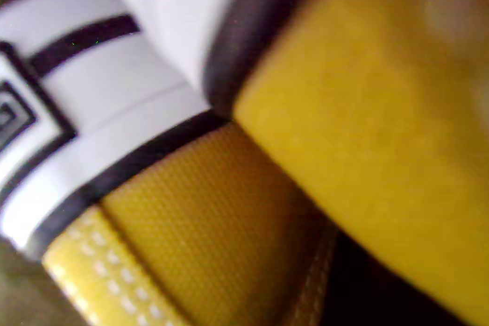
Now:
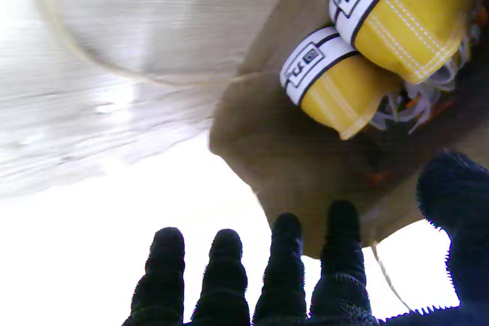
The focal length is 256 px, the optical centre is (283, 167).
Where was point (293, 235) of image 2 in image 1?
out of view
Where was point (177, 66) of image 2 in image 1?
out of view
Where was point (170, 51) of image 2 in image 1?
out of view
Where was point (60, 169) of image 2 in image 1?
out of view
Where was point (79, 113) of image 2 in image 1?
out of view
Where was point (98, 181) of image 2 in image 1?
out of view
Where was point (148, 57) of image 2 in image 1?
out of view
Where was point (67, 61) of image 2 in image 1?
out of view
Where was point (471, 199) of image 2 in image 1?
on the gripper
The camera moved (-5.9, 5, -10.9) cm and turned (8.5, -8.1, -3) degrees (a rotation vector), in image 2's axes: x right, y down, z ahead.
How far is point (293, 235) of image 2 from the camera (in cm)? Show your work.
In image 1: out of view, so can't triangulate
Depth ≈ 11.4 cm
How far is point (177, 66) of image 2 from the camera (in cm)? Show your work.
In image 1: out of view, so can't triangulate
Depth ≈ 12.9 cm
